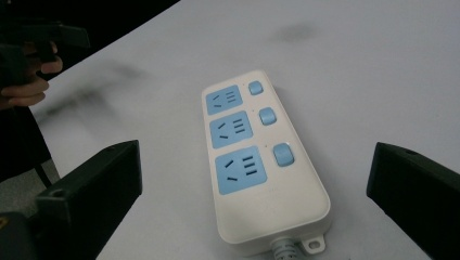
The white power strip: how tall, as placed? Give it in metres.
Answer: 0.031 meters.
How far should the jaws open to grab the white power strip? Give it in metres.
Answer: 0.070 meters.
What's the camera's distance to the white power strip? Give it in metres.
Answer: 0.153 meters.
